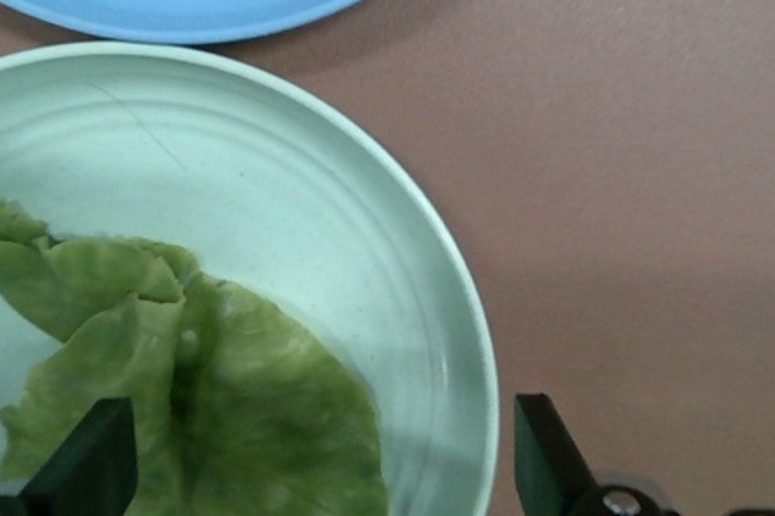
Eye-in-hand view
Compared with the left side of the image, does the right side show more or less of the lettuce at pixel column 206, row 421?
less

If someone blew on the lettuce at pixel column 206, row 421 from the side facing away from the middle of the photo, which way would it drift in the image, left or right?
right

